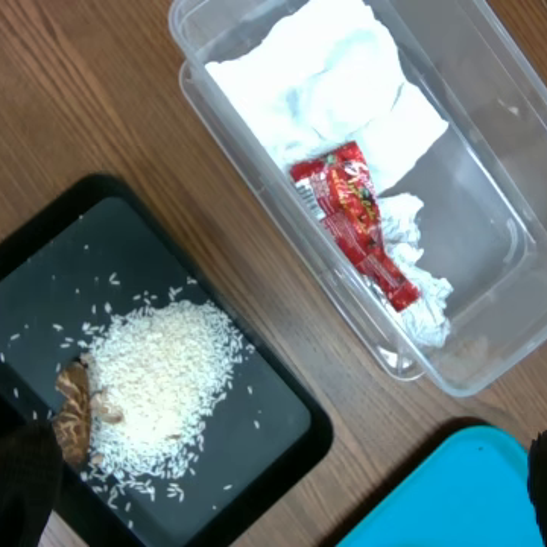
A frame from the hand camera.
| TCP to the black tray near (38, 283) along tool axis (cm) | 26.2 |
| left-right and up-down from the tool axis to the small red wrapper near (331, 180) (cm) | right 2.5, then down 2.9 |
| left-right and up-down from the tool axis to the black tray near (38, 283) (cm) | left 19.8, then down 9.8 |
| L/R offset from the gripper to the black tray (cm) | left 19.8 |
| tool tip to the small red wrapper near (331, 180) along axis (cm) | 30.2 |
